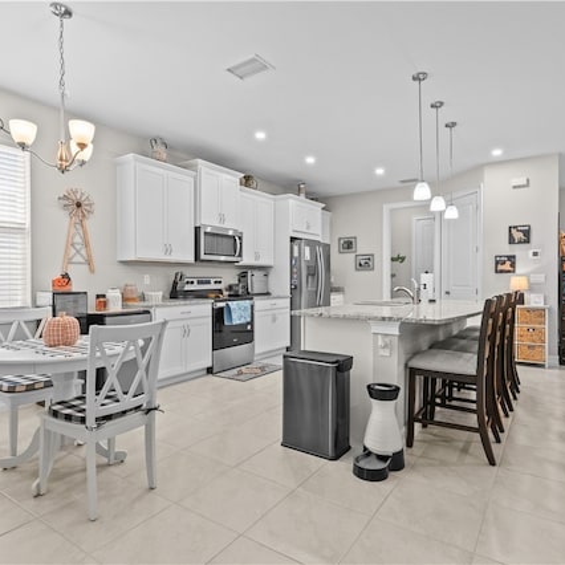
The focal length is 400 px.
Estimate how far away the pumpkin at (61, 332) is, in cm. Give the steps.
Endpoints: (42, 331), (80, 331)
Actual size ≈ 21.6 cm
Size in the image = 80 − 42 = 38 px
Distance from the camera = focal length × actual size / size in the image = 400 × 21.6 / 38 = 227.4 cm
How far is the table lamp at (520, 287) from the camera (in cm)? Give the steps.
Endpoints: (519, 274), (519, 304)
Actual size ≈ 37.9 cm
Size in the image = 304 − 274 = 30 px
Distance from the camera = focal length × actual size / size in the image = 400 × 37.9 / 30 = 505.3 cm
